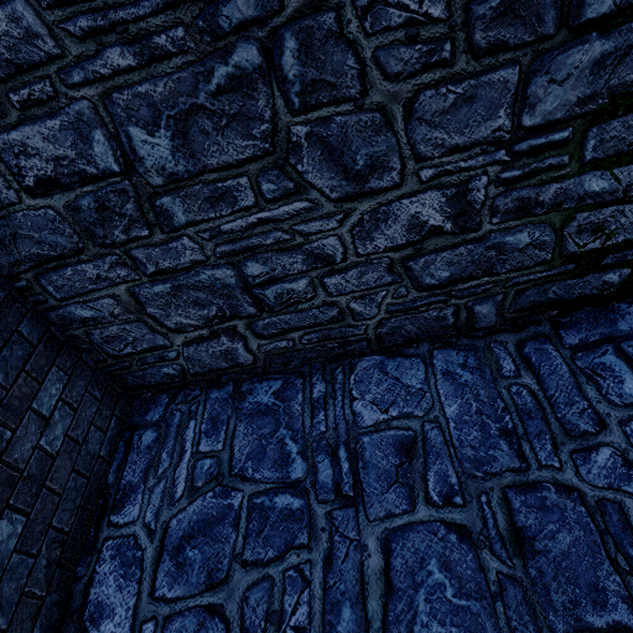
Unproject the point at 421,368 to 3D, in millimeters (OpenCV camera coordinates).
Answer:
(817, 399, 3156)

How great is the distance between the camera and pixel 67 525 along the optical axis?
9.10 feet

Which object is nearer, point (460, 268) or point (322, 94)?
point (322, 94)

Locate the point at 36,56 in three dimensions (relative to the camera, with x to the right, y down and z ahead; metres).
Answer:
(-1.31, -1.21, 1.74)

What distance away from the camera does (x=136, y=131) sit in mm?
2007

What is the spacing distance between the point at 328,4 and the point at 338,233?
1190 mm

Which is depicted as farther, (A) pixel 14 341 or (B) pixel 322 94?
(A) pixel 14 341

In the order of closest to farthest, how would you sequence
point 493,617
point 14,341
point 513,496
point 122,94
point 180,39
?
point 180,39
point 122,94
point 493,617
point 513,496
point 14,341

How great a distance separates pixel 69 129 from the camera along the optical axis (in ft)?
6.49

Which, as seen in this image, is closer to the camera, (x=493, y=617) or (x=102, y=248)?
(x=493, y=617)

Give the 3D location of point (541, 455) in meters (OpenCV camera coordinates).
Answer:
(1.37, 0.84, 2.52)

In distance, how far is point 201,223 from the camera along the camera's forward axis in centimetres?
242

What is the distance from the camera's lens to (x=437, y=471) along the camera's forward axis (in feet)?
8.57

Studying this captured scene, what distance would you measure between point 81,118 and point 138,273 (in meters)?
1.02

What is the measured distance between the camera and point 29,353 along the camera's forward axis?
272cm

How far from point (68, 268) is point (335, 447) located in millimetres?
2229

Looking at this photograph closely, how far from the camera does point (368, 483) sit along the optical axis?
2.67m

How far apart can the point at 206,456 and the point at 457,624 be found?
1.93 meters

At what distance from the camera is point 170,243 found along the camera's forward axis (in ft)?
8.24

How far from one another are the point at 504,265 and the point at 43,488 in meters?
3.47

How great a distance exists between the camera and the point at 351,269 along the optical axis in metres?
2.73

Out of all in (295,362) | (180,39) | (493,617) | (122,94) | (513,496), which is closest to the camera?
(180,39)

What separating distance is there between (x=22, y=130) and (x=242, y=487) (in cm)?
257
